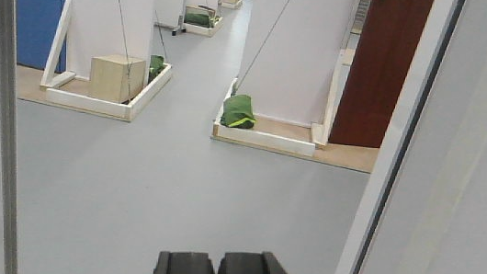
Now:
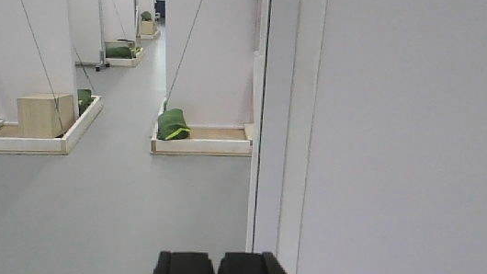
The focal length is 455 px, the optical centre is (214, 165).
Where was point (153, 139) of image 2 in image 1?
[216, 123]
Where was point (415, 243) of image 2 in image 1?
out of view
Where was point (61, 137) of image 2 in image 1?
[126, 103]
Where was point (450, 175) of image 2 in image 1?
out of view
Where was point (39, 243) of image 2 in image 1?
[89, 213]
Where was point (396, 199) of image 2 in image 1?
out of view
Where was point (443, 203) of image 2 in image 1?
out of view
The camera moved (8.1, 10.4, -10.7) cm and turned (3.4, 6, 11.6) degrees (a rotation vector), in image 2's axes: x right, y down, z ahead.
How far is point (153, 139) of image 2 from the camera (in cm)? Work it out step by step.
Match in image 1: (216, 123)
Lens distortion: small
Corrected for the turn = (216, 123) rotated by (-3.4, -6, -11.6) degrees = (163, 155)
Disparity in y = 155 − 139 = 16 px
Pixels from centre = 155 − 165 = -10 px
Depth = (focal length × move down − pixels from centre × move ahead) ÷ disparity = (455 × 10.4 − (-10) × (-10.7)) ÷ 16 = (4732 − 107) ÷ 16 = 4625 ÷ 16 = 289.1 cm
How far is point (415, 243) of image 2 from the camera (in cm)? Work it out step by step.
Match in image 1: out of view, so can't triangulate
Estimated depth ≈ 58.2 cm
